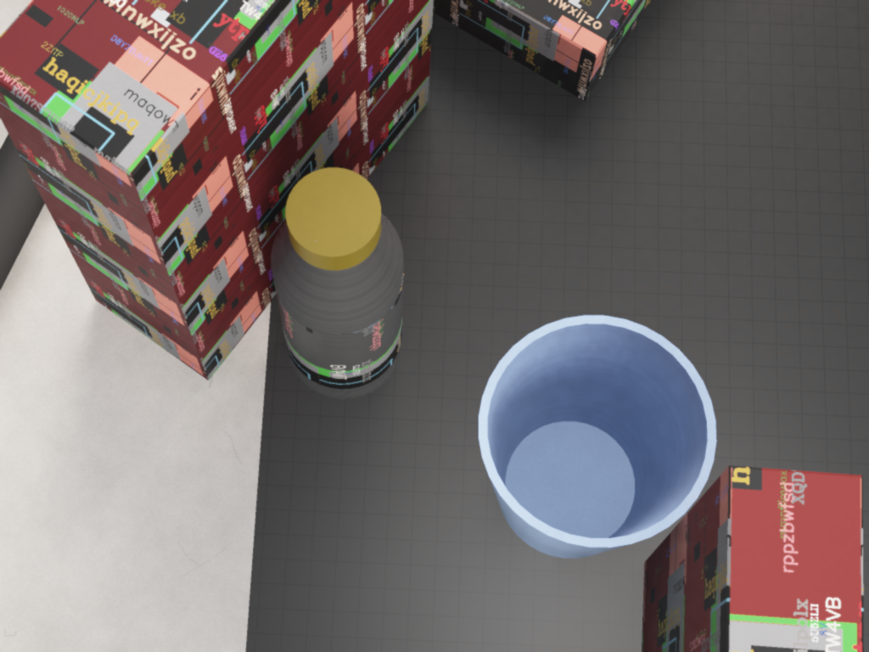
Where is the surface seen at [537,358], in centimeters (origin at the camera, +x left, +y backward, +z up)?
(-3.6, -59.4, -1.1)

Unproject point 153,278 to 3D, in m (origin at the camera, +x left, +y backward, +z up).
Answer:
(0.093, -0.565, 0.016)

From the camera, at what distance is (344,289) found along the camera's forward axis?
55.6cm

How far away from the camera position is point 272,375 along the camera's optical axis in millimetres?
668

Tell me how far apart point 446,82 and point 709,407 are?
0.206 m

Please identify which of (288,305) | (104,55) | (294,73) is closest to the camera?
(104,55)

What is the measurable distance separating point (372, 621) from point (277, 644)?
1.44 inches

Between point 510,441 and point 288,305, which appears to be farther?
point 510,441

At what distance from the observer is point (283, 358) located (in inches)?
26.37

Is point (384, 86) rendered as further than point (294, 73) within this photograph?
Yes

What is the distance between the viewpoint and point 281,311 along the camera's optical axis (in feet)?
1.976

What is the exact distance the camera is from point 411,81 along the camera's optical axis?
2.166ft

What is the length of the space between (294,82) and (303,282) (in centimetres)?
6.5

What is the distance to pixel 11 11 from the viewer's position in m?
0.712

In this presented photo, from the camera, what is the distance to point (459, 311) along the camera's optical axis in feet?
2.223

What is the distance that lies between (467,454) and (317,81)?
0.566 ft

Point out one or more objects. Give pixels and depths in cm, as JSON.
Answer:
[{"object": "cup", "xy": [595, 435], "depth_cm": 66.0}]

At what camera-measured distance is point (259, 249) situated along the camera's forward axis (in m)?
0.617
